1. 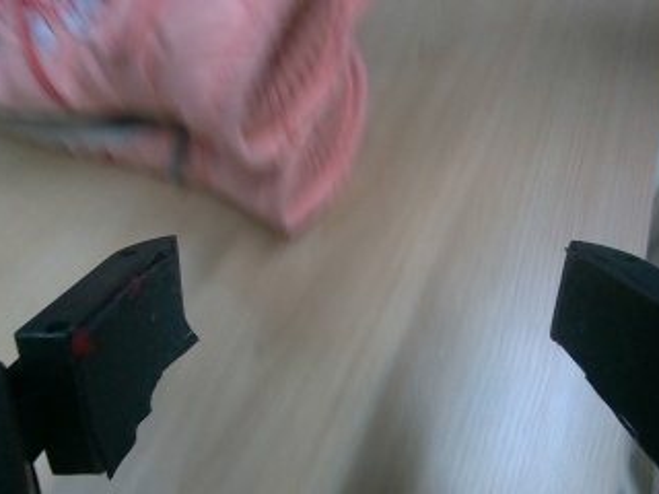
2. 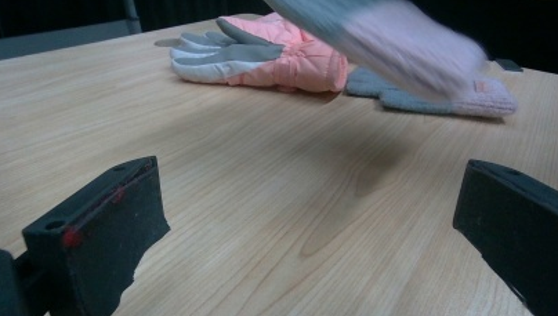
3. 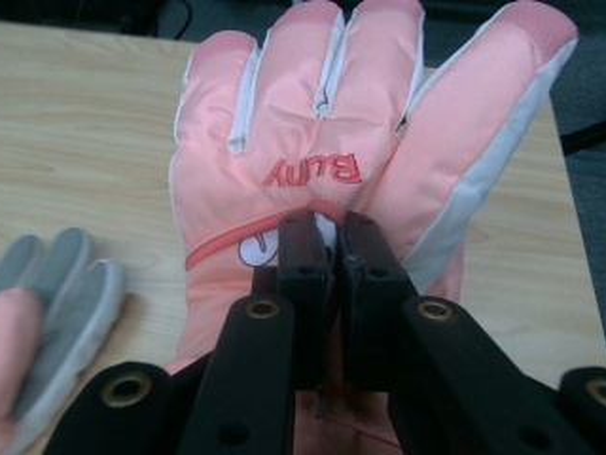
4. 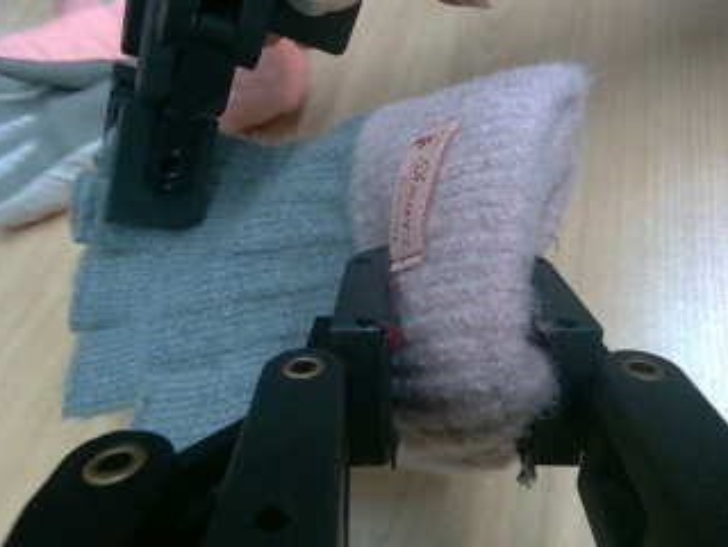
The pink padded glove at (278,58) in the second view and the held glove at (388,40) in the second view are 7.6 in apart.
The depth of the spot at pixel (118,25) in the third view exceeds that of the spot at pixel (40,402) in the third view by 49.2 in.
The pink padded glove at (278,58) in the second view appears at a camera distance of 11.9 in.
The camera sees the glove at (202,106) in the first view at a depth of 5.9 in.
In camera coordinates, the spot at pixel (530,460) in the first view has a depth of 5.7 in.
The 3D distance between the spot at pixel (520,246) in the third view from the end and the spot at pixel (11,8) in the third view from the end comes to 73.6 in.
